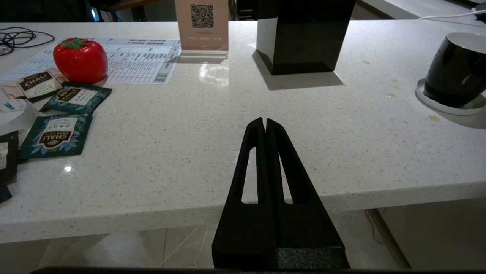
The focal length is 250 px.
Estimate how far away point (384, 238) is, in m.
1.120
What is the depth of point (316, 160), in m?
0.325
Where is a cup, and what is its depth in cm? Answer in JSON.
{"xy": [455, 72], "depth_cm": 37.5}
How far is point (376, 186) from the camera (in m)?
0.294
